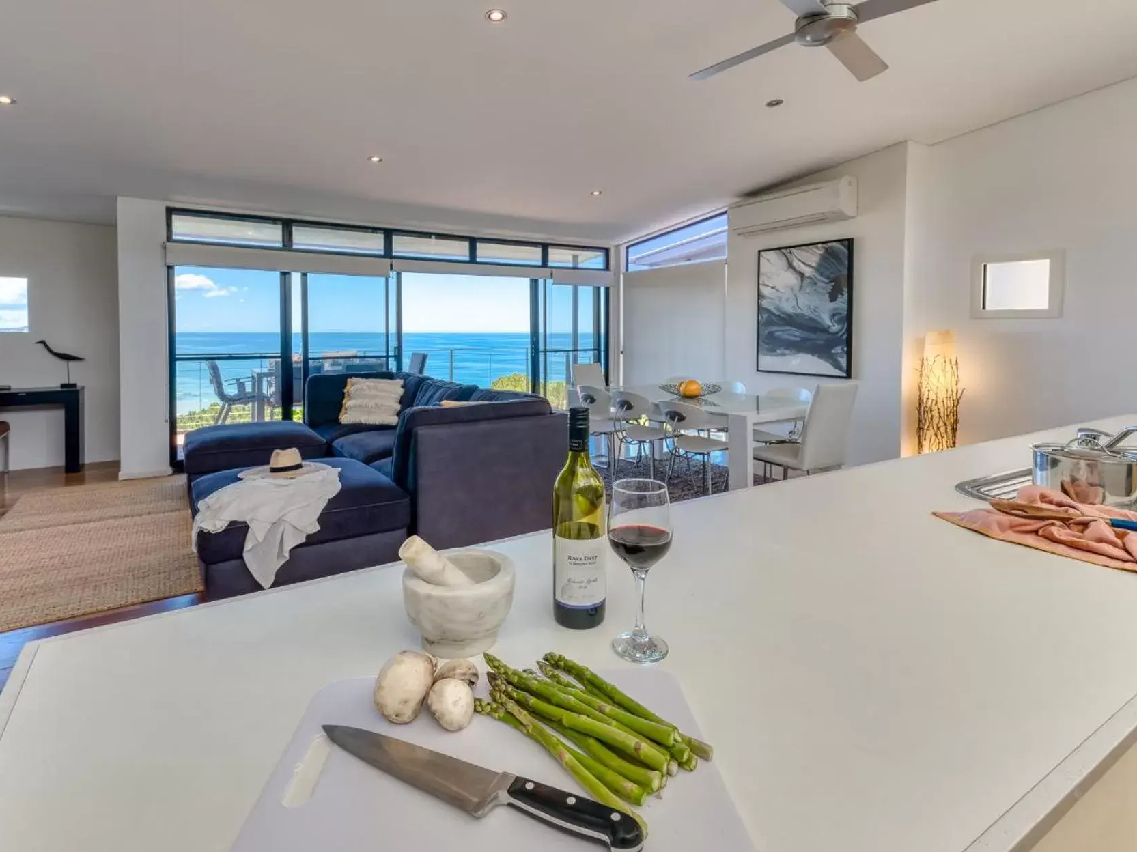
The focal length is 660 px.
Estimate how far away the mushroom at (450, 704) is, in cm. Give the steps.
Endpoints: (450, 677), (450, 731)
Physical size: about 4.9 cm
Size in pixels = 731 - 677 = 54 px
Distance from the camera = focal length * physical size / size in pixels = 660 * 4.9 / 54 = 59.9 cm
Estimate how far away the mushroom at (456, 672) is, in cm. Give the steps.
Endpoints: (434, 672), (479, 676)
Physical size: about 4.5 cm
Size in pixels = sqrt((479 - 434)^2 + (676 - 672)^2) = 45 px
Distance from the camera = focal length * physical size / size in pixels = 660 * 4.5 / 45 = 66.0 cm
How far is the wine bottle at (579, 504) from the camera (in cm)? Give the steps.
Endpoints: (581, 406), (579, 629)
Physical size: about 28.0 cm
Size in pixels = sqrt((581 - 579)^2 + (629 - 406)^2) = 223 px
Distance from the camera = focal length * physical size / size in pixels = 660 * 28.0 / 223 = 82.9 cm
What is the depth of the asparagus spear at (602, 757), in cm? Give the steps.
Endpoints: (556, 725), (662, 788)
Physical size: about 10.4 cm
Size in pixels = sqrt((662 - 556)^2 + (788 - 725)^2) = 123 px
Distance from the camera = focal length * physical size / size in pixels = 660 * 10.4 / 123 = 55.8 cm
